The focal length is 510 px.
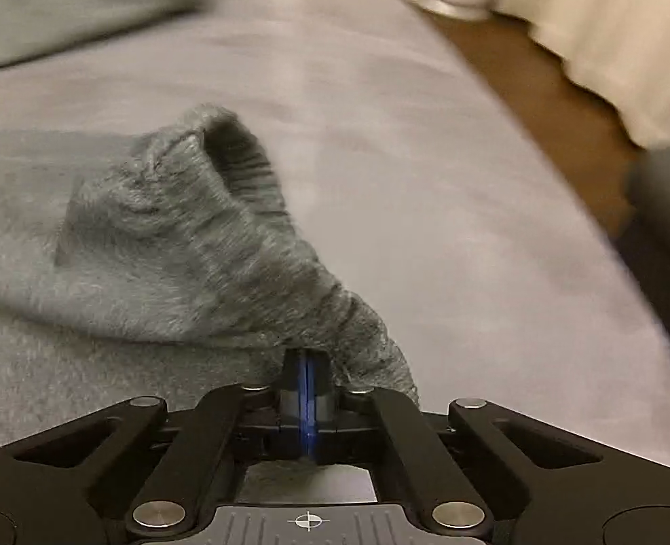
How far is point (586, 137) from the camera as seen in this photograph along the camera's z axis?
3.885ft

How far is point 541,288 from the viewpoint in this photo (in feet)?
0.636

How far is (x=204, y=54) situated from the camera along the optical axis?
26.3 centimetres

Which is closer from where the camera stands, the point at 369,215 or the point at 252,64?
the point at 369,215

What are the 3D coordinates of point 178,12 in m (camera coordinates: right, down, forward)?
(-0.103, -0.174, 0.299)

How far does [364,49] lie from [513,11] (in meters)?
1.470

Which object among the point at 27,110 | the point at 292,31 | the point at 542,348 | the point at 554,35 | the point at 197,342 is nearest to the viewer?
the point at 197,342

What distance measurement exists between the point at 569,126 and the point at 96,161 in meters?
1.272

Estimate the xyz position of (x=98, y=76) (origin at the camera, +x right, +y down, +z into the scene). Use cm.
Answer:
(-12.6, -10.6, 23.9)

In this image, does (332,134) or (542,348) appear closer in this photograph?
(542,348)

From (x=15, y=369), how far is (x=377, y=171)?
163 mm

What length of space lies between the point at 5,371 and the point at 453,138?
0.220 metres

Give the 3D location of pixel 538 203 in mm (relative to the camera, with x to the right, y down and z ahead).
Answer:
(96, -32, 227)

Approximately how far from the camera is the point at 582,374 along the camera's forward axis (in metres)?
0.173

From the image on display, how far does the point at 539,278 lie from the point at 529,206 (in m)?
0.043

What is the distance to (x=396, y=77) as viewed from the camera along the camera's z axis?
273mm

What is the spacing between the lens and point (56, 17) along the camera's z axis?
0.903 feet

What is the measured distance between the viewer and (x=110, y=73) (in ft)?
0.795

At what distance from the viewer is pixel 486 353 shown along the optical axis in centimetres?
17.0

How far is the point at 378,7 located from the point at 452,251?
239 mm

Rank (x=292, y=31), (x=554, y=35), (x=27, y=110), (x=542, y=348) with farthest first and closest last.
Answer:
(x=554, y=35)
(x=292, y=31)
(x=27, y=110)
(x=542, y=348)

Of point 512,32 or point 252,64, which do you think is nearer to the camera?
point 252,64

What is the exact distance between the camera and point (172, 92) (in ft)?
0.771
